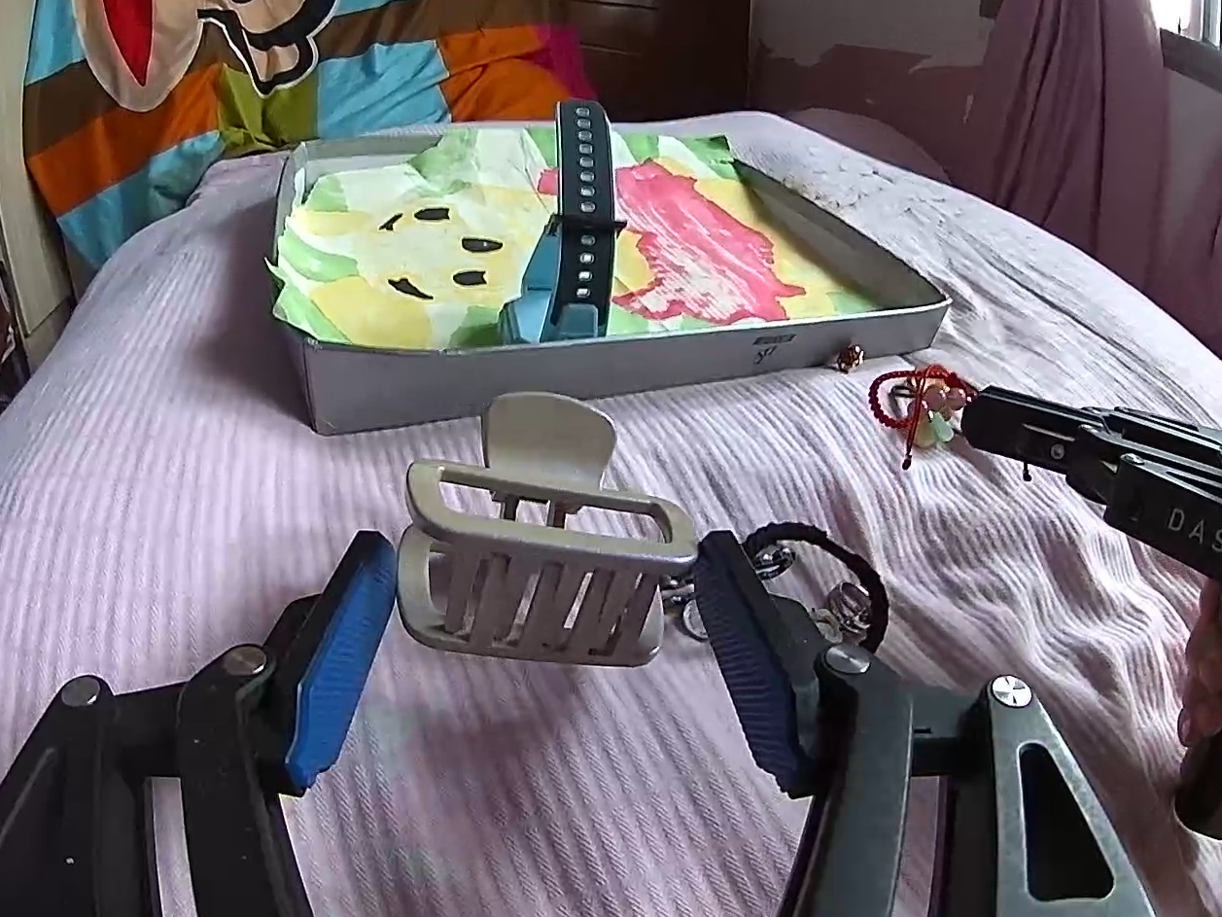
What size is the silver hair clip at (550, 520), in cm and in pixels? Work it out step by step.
Real size ~ 5.6 cm
Edges: (539, 661), (560, 396)
Size in pixels = sqrt((560 - 539)**2 + (661 - 396)**2) = 266 px
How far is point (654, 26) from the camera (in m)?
1.481
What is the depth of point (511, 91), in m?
1.180
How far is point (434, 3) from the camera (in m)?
1.151
